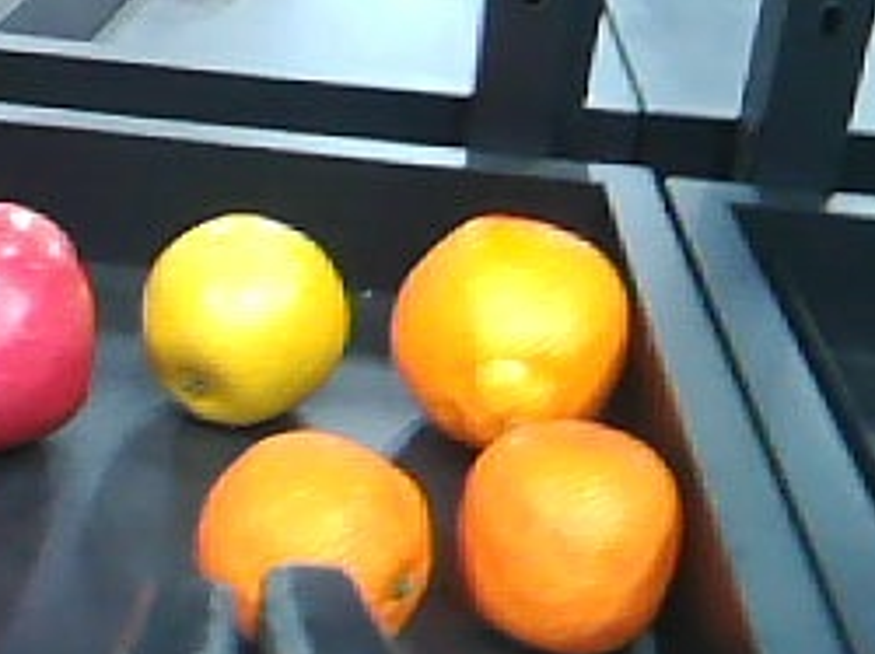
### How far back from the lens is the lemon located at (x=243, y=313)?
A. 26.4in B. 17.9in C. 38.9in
A. 26.4in

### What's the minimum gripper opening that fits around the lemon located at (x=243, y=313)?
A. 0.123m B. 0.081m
B. 0.081m

